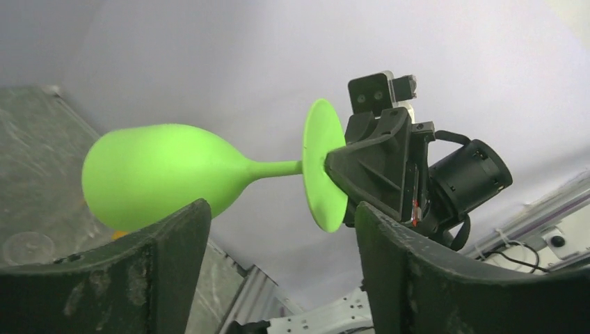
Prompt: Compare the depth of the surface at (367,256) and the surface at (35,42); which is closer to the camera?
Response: surface at (367,256)

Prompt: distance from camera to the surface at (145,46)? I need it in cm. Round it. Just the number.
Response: 70

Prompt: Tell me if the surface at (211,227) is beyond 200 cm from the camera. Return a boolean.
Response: false

